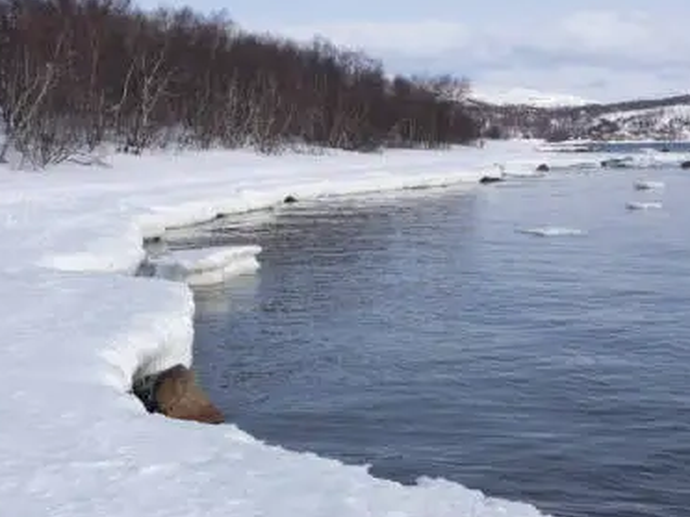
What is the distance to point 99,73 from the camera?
63.3m

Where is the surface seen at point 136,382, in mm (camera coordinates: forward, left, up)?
(13220, 2649, -1588)

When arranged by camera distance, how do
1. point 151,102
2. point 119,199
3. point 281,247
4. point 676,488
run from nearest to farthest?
point 676,488, point 281,247, point 119,199, point 151,102

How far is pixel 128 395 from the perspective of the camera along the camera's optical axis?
11106mm

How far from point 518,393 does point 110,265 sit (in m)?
11.1

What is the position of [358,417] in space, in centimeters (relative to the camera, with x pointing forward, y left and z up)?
(1288, -18, -201)

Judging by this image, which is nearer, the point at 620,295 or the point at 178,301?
the point at 178,301

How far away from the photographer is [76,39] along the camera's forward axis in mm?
60256

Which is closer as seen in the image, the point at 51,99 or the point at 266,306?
the point at 266,306

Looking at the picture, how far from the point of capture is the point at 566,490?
392 inches

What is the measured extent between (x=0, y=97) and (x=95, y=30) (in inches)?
327

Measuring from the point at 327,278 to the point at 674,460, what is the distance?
1440cm

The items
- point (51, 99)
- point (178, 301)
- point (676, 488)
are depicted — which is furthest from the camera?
point (51, 99)

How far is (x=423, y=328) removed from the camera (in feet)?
60.1

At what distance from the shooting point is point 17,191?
37.0m

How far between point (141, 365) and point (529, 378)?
534 cm

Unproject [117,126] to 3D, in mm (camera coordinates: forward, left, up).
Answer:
(64340, 13831, 8012)

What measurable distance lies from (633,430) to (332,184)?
4243cm

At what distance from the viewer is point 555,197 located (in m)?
50.6

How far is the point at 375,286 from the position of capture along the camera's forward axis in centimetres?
2332

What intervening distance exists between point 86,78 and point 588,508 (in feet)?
182

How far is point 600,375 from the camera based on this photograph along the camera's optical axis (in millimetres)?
14379

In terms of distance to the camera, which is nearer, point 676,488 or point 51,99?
point 676,488
